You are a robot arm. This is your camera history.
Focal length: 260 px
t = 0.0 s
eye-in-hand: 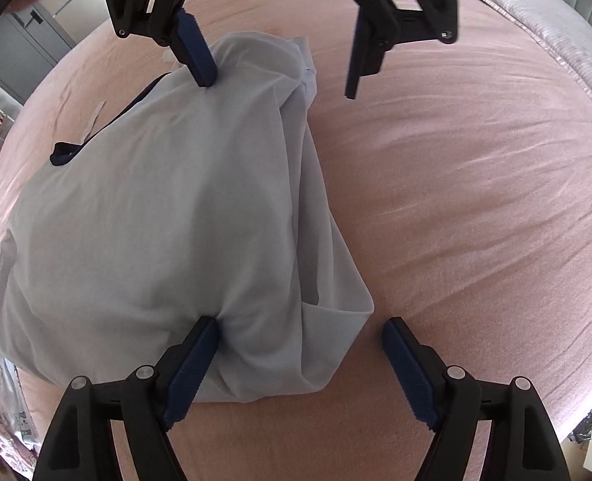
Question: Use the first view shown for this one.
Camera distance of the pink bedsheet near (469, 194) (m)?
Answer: 0.111

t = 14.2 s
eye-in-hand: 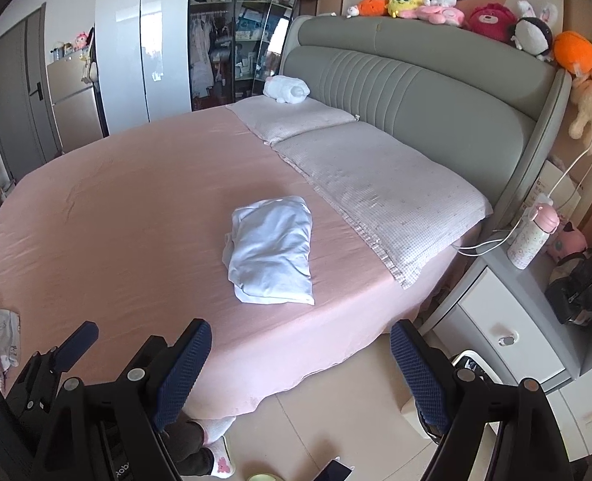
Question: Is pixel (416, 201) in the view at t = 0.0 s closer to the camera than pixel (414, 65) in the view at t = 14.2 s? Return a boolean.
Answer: true

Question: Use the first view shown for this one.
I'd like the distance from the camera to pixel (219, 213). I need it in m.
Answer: 0.115

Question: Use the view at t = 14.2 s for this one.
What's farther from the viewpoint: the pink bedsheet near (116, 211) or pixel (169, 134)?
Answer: pixel (169, 134)

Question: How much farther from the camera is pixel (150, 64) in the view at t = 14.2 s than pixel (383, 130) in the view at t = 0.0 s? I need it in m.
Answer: 1.329

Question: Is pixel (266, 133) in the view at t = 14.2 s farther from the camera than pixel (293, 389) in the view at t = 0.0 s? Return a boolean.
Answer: true

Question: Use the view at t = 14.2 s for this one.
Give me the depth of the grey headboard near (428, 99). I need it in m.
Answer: 0.684

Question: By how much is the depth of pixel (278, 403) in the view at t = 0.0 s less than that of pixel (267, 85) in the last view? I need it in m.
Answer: 1.123

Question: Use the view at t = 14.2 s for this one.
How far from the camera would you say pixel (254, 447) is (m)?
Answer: 0.621

